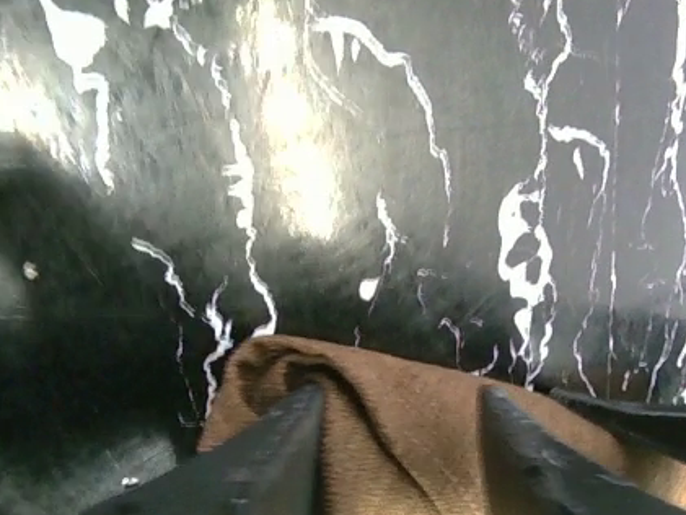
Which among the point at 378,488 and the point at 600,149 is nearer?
the point at 378,488

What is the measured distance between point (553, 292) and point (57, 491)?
15.8cm

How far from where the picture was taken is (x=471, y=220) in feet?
0.58

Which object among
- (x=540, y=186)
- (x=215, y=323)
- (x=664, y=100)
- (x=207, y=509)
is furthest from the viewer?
(x=664, y=100)

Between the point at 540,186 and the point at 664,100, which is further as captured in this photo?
the point at 664,100

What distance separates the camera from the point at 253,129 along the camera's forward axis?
0.433ft

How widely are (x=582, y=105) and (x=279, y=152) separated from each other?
11.0 centimetres

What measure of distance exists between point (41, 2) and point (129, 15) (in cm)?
1.3

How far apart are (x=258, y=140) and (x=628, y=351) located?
0.647 feet

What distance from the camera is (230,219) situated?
133mm

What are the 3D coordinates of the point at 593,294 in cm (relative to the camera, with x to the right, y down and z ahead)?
(9.4, 1.3, 23.0)

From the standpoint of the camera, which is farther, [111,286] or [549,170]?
[549,170]

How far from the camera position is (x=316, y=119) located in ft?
0.46

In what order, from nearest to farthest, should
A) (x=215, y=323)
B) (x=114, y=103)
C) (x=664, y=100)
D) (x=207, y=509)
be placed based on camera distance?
(x=207, y=509) < (x=114, y=103) < (x=215, y=323) < (x=664, y=100)

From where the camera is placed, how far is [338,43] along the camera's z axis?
5.49 inches

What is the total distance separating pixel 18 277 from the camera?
11.2cm

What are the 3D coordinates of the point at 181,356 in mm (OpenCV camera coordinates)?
(-33, 20, 133)

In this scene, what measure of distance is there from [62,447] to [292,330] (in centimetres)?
5.3

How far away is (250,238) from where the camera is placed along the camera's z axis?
13.7 centimetres

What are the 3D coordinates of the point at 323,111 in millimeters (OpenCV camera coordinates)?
(-4, -31, 141)

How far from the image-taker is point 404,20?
149mm

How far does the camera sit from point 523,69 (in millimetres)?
177

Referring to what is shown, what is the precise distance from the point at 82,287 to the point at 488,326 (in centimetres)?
12.0
